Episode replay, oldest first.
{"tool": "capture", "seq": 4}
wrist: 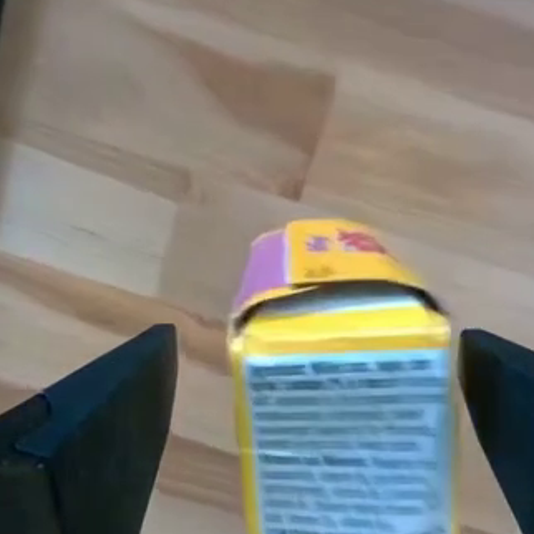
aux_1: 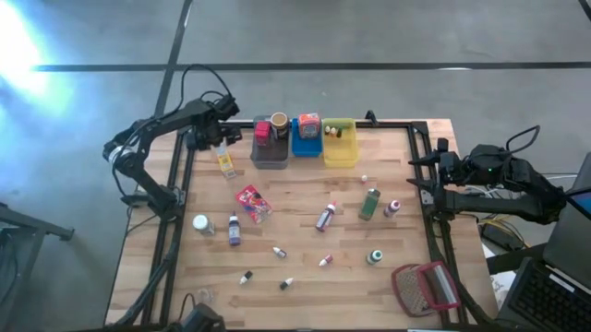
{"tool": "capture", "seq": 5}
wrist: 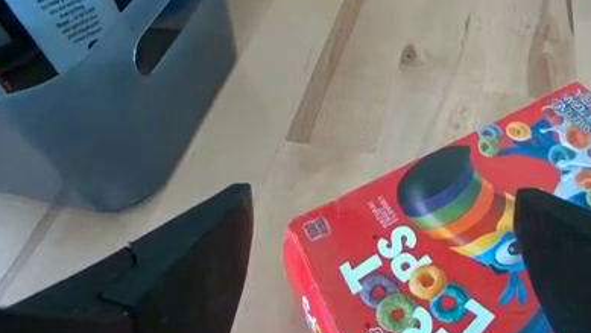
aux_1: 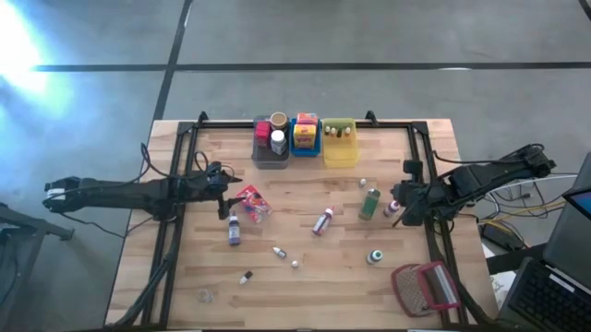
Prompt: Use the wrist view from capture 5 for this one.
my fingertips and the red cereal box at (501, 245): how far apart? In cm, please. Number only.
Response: 5.5

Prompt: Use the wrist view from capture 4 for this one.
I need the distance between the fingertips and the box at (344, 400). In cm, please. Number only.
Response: 2.2

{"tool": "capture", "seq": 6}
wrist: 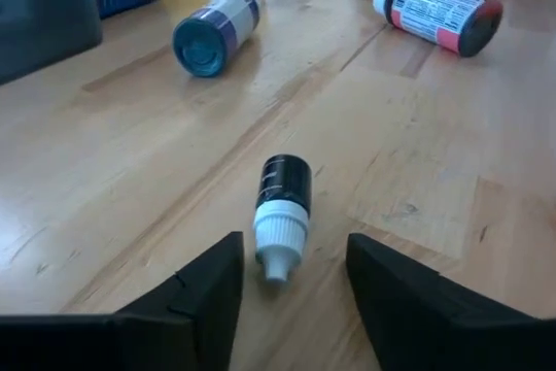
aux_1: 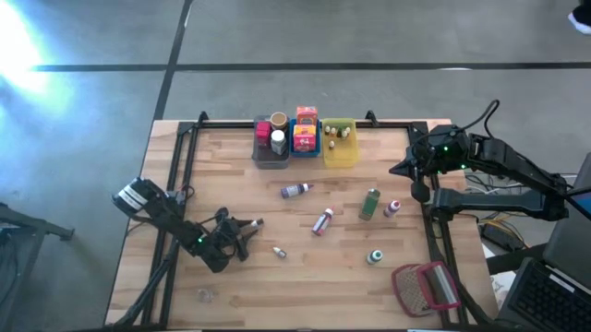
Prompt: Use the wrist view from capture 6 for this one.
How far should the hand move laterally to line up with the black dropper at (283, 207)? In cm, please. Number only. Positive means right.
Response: -0.4

